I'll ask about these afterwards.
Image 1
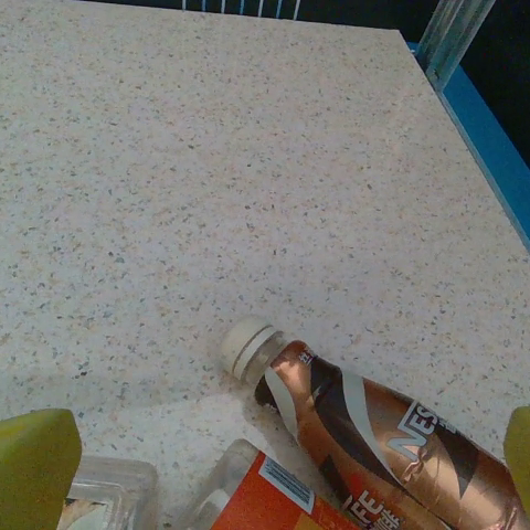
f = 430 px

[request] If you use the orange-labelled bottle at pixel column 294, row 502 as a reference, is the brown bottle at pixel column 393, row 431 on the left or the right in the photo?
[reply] right
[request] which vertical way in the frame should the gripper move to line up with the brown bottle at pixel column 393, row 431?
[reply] down
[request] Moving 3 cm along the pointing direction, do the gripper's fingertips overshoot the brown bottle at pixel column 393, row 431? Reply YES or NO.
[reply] NO
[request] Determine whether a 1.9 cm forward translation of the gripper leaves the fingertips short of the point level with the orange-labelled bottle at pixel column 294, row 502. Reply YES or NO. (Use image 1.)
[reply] YES
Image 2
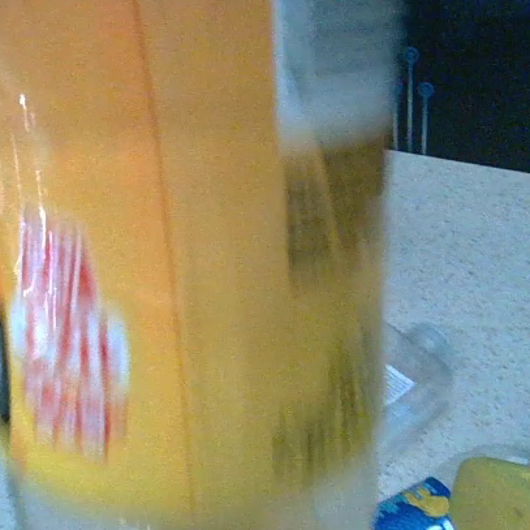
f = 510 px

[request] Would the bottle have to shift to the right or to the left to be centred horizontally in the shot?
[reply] left
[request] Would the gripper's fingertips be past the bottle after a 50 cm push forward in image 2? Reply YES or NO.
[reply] YES
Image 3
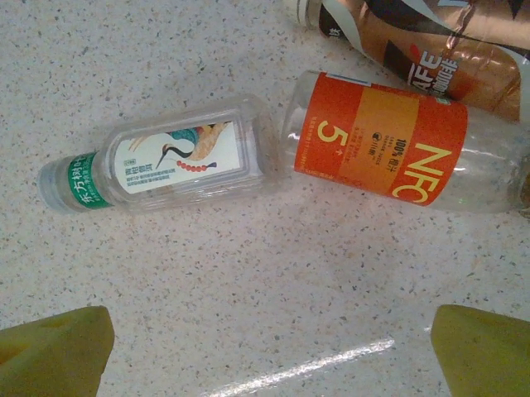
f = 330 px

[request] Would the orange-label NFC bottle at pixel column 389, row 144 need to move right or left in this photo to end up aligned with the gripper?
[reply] left
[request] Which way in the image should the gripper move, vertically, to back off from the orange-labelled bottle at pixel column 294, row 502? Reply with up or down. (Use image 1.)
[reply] up
